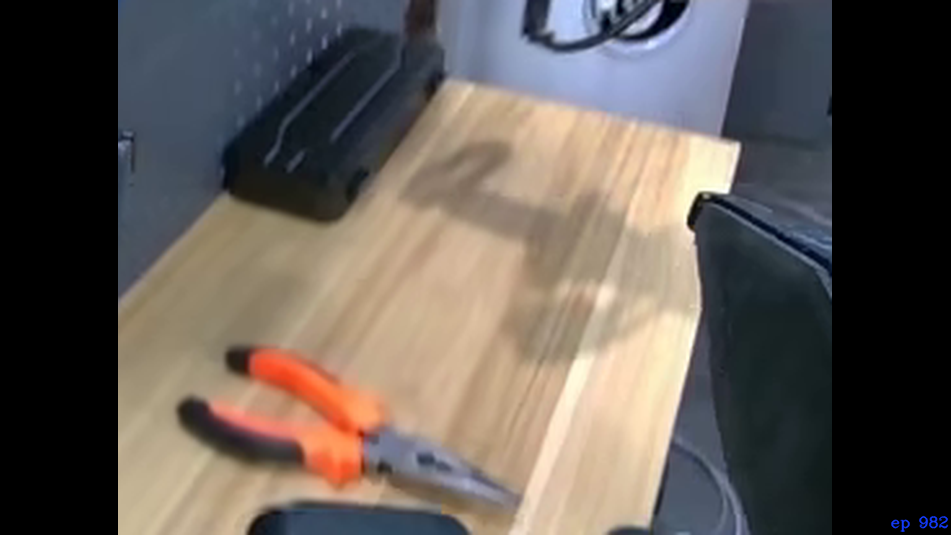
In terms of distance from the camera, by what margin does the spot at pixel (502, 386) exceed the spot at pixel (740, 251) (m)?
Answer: My estimate is 0.388 m.
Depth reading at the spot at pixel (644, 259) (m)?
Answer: Close to 0.572 m.
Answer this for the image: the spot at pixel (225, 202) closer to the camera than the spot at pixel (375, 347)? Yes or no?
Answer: No.
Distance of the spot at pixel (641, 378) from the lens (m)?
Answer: Roughly 0.505 m.
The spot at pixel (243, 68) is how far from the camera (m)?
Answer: That's 0.557 m.
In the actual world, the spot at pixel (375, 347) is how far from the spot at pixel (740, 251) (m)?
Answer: Approximately 0.418 m.
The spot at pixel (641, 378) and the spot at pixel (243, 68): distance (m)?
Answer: I get 0.271 m.
